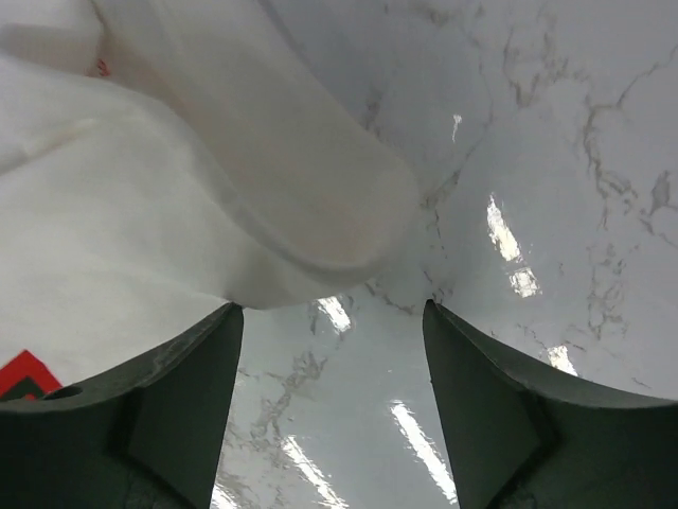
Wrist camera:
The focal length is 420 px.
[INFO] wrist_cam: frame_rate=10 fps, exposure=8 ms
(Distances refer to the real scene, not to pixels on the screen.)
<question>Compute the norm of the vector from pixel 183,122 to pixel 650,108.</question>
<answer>The segment joining pixel 183,122 and pixel 650,108 has a length of 140 millimetres.</answer>
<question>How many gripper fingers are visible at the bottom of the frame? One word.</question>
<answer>Two</answer>
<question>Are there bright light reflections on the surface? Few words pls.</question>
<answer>Yes, several bright streaks.</answer>
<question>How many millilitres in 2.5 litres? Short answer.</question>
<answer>2500 ml</answer>
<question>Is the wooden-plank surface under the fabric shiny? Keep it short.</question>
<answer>It's shiny, but marble-patterned, not wooden planks.</answer>
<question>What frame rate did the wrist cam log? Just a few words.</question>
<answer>10 fps</answer>
